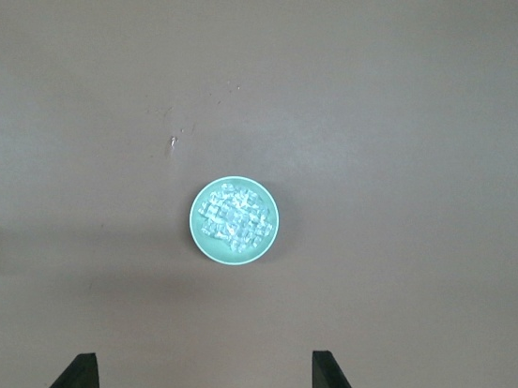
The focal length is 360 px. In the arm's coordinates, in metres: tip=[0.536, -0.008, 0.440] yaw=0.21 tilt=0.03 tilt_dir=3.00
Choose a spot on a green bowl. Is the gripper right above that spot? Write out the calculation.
Green bowl: at (215, 248)
Spot straight below the gripper: (228, 236)
Offset right in the picture ≈ -0.020 m
Offset up in the picture ≈ -0.019 m
Picture right, in the arm's axes = (cos(yaw), sin(yaw)) = (cos(0.21), sin(0.21)) = (0.978, 0.208)
Picture up, in the arm's axes = (-sin(yaw), cos(yaw)) = (-0.208, 0.978)
Move = offset right × picture right + offset up × picture up = -0.020 × (0.978, 0.208) + (-0.019) × (-0.208, 0.978) = (-0.016, -0.023) m
Goal = tip + move = (0.536, -0.008) + (-0.016, -0.023) = (0.520, -0.031) m
Distance to move = √((-0.016)² + (-0.023)²) = 0.028 m
Lined up (within 0.02 m)? 0.028 ≥ 0.02, so no
